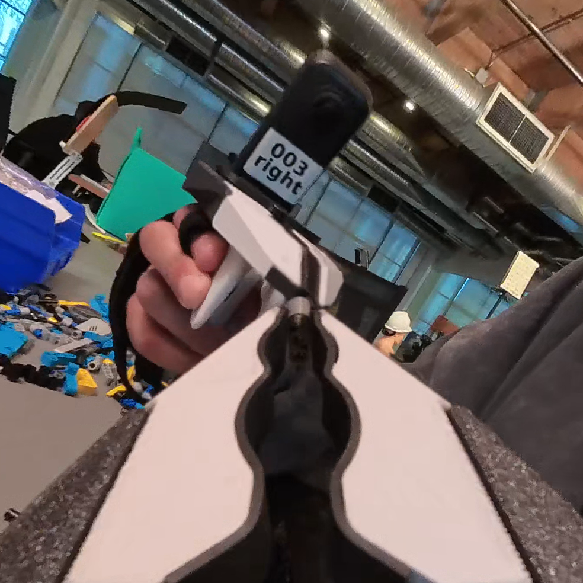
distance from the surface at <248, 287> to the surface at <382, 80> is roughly 523.4 centimeters
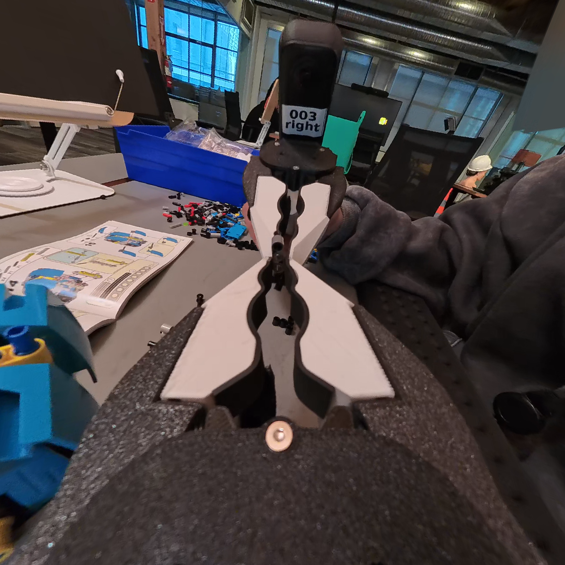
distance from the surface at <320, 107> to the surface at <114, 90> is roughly 40.0 centimeters
